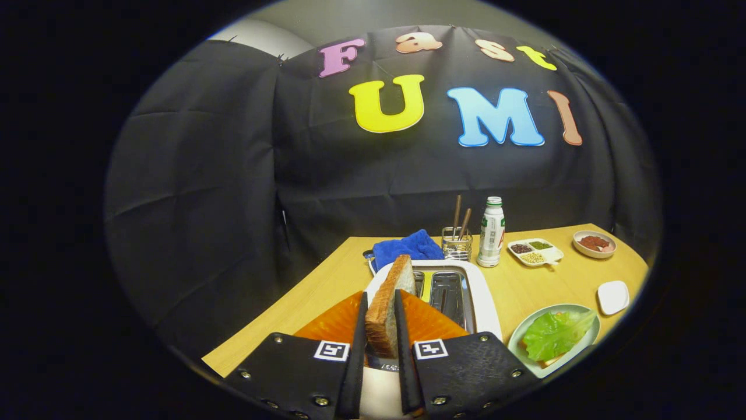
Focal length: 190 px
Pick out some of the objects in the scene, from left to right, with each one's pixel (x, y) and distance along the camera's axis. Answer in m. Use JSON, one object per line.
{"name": "yellow letter U", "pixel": [369, 116], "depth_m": 0.648}
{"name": "blue towel", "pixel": [419, 245], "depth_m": 0.479}
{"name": "white bottle", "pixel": [492, 237], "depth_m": 0.414}
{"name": "blue letter M", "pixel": [512, 107], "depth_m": 0.468}

